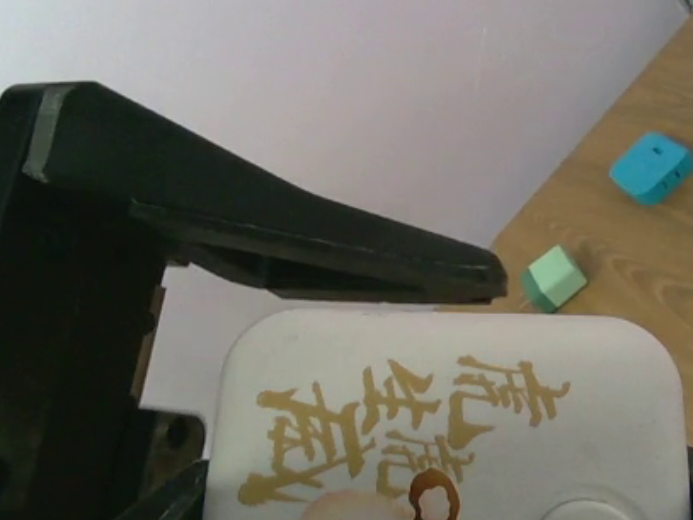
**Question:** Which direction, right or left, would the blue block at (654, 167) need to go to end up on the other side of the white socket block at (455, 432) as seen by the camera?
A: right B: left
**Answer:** B

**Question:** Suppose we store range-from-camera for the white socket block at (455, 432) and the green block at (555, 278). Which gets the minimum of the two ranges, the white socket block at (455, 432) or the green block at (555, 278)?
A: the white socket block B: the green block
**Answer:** A

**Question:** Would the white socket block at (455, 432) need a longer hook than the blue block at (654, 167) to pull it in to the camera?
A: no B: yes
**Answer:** A

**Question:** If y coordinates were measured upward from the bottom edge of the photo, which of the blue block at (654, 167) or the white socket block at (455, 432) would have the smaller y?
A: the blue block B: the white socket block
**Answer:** B

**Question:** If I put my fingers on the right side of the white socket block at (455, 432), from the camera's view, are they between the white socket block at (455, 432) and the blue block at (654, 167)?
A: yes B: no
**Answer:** A

